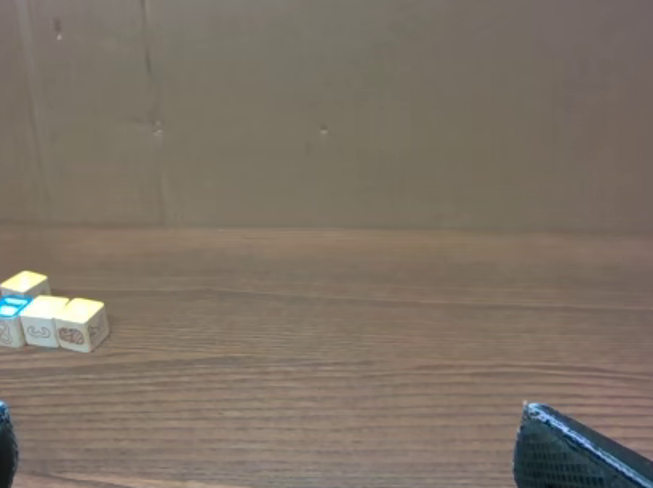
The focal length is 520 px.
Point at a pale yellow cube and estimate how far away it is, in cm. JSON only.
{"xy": [27, 284], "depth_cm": 45.8}
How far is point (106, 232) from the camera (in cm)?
64.0
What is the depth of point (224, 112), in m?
0.586
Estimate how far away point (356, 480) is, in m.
0.305
